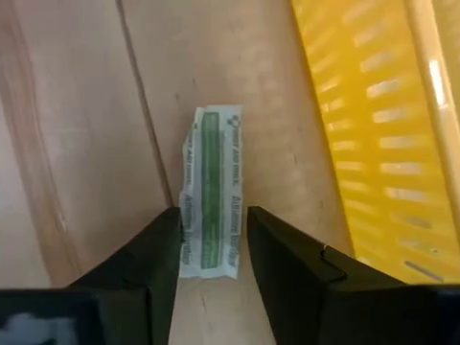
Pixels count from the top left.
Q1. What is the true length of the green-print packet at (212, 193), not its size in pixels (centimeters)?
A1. About 6 cm

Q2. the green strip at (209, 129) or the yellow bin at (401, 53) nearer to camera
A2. The yellow bin

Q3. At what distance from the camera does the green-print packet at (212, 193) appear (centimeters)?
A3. About 10 cm

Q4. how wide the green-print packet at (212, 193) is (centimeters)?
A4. About 2 cm

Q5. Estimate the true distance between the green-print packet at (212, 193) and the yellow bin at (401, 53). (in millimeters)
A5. About 60 mm

